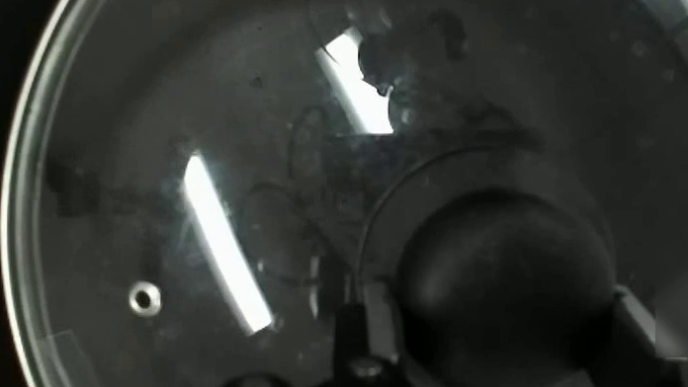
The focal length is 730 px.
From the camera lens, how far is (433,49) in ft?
0.764

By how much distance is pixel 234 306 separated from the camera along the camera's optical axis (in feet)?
0.737

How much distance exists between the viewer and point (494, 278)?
6.10 inches

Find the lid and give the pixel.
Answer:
(456,148)

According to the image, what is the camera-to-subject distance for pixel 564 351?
15.6 cm

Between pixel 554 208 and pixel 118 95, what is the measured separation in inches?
5.33

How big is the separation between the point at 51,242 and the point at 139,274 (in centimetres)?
2.7

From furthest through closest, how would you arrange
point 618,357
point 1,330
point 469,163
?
point 1,330, point 469,163, point 618,357

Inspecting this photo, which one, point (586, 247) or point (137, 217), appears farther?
point (137, 217)

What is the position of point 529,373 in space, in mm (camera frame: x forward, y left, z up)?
(156, -41, -40)

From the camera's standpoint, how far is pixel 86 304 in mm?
222

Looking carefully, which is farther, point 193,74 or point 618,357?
point 193,74

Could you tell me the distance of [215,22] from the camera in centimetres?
23.1

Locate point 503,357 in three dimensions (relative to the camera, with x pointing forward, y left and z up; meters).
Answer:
(0.156, -0.035, -0.036)

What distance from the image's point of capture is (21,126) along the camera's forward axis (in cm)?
21.0

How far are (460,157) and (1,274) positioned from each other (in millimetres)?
144

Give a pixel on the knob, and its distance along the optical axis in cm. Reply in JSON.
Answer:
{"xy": [505, 253], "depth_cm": 15.5}

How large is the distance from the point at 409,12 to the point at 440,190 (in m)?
0.084

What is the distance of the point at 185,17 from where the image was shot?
0.748ft
